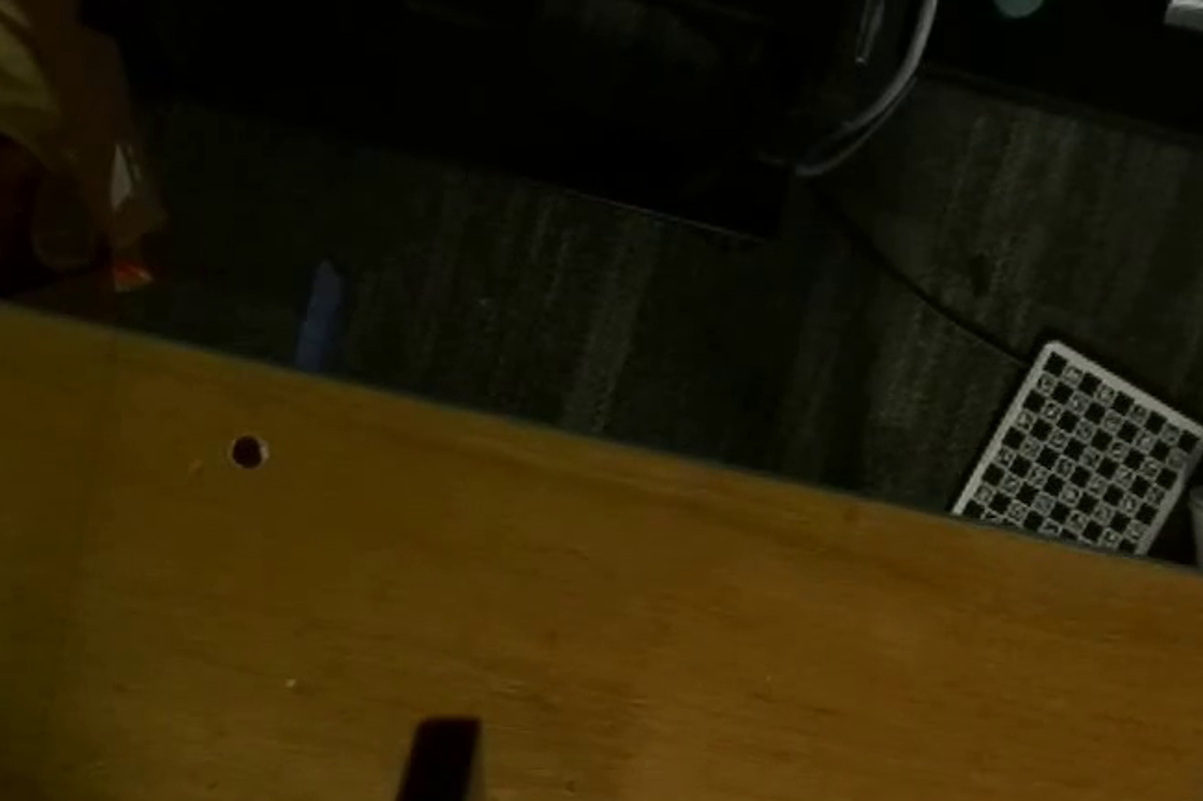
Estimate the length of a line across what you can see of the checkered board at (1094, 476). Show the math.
Real size ≈ 21.5 cm
Edge pixels: (997, 422), (1170, 518)
Size in pixels = sqrt((1170 - 997)^2 + (518 - 422)^2) = 198 px
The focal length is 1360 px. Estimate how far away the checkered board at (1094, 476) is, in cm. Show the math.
Distance = focal length * real size / size in pixels = 1360 * 21.5 / 198 = 147.7 cm
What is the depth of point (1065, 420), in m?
1.400
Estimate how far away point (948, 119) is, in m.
1.348
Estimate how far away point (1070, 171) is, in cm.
137.2
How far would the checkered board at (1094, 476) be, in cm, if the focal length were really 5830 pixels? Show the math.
Distance = focal length * real size / size in pixels = 5830 * 21.5 / 198 = 633.1 cm
